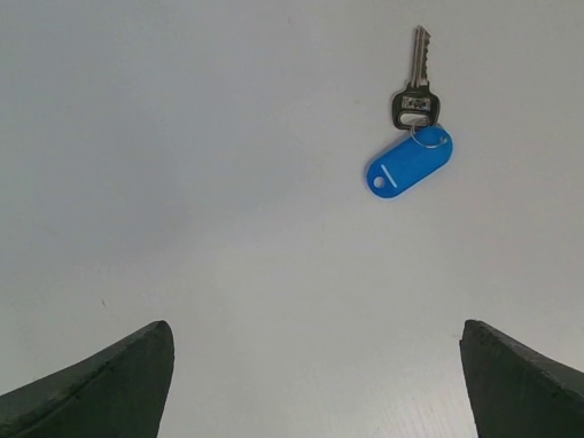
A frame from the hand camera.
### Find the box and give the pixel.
I'd need a view that shows the box, and this one doesn't.

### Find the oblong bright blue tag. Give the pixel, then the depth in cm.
(409, 164), 25.7 centimeters

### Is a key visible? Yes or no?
Yes

